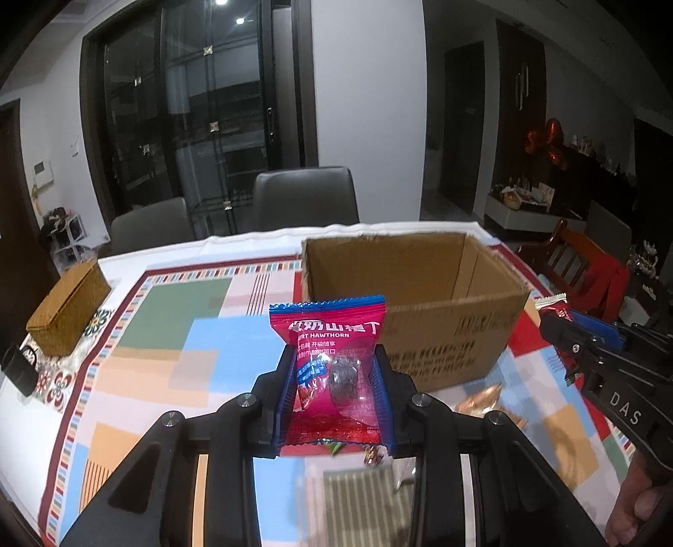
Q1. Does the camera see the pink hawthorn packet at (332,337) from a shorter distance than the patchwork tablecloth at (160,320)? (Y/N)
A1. Y

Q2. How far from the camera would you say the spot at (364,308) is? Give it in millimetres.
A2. around 124 mm

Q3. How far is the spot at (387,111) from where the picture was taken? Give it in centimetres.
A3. around 110.3 cm

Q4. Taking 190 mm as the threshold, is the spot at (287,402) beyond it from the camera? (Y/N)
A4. N

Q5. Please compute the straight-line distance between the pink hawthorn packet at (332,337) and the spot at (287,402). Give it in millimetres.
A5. around 37 mm

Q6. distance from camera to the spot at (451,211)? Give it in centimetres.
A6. around 273.4 cm

